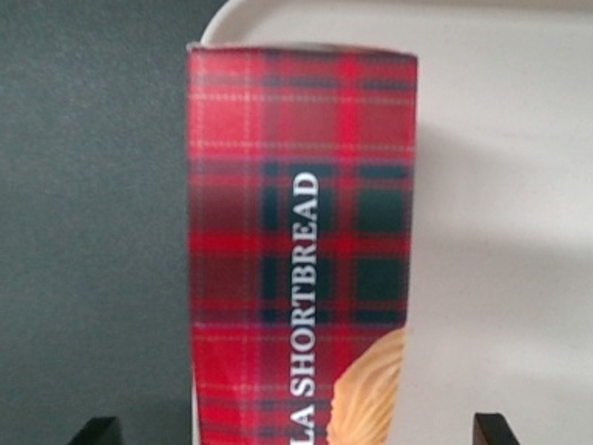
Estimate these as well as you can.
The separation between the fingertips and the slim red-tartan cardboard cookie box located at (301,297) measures 66mm.
